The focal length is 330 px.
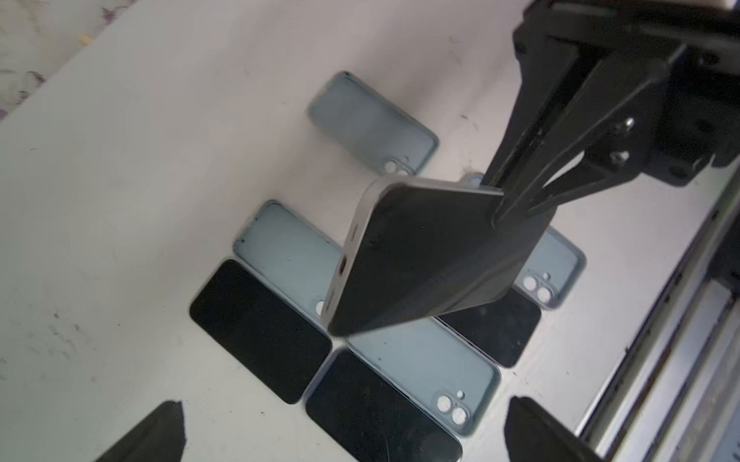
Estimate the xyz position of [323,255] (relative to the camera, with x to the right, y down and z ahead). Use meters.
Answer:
(-0.052, 0.025, 0.358)

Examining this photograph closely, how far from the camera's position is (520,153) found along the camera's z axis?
16.4cm

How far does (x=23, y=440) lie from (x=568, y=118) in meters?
0.52

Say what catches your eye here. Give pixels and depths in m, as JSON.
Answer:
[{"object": "phone", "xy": [423, 254], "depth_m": 0.151}]

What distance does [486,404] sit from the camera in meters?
0.34

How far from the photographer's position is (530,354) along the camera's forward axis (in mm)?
352

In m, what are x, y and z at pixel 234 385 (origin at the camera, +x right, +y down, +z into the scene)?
(-0.138, 0.146, 0.328)

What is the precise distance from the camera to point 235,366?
0.33m

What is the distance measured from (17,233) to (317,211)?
34.0cm

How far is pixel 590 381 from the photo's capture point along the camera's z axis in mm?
351

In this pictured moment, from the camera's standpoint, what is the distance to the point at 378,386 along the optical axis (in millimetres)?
330

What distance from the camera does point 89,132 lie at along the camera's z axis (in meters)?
0.38

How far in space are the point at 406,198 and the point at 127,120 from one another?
418mm

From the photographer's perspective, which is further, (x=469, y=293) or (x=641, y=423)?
(x=641, y=423)

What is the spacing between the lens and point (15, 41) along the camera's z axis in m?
0.37

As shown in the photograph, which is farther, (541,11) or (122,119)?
(122,119)

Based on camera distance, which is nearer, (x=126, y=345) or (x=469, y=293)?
(x=469, y=293)

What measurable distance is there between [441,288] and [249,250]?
24.7 centimetres
